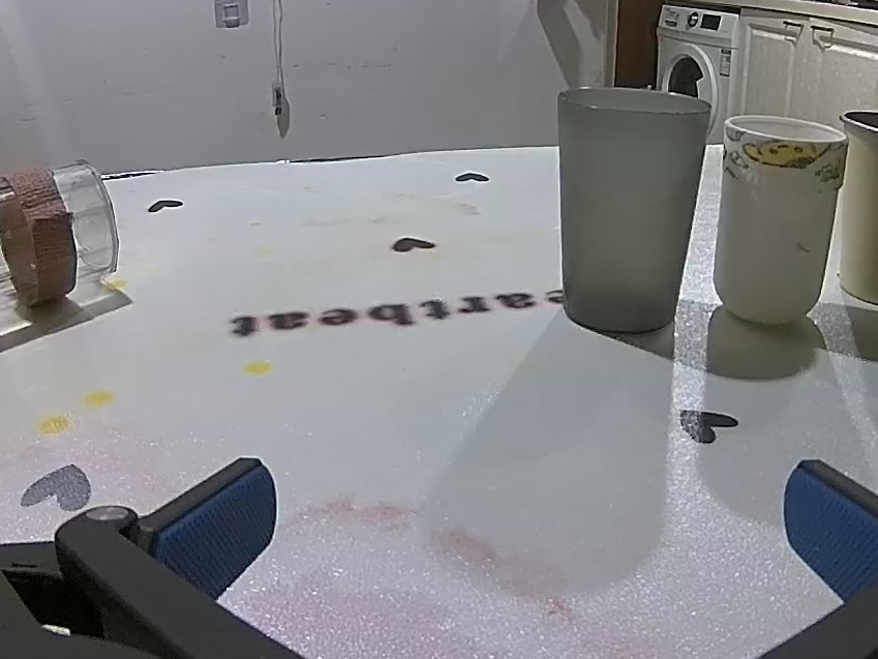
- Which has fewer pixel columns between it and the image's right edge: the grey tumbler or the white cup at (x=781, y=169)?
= the white cup
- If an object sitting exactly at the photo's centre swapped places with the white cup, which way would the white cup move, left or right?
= left
